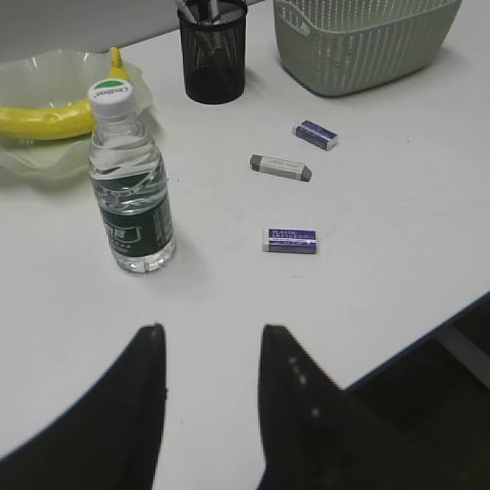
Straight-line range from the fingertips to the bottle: 255 mm.
